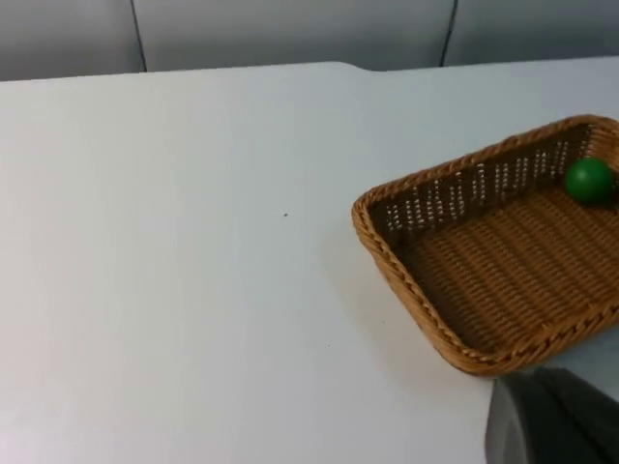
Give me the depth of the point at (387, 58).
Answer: About 83.7 centimetres from the camera.
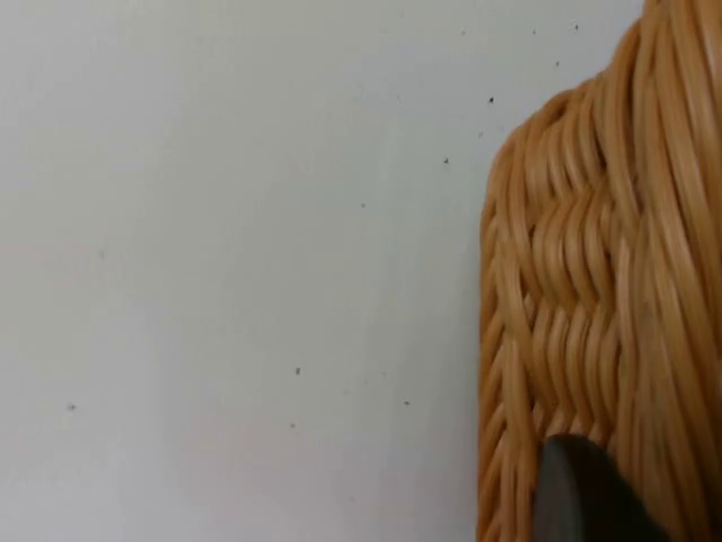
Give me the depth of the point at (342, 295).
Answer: About 17.8 centimetres from the camera.
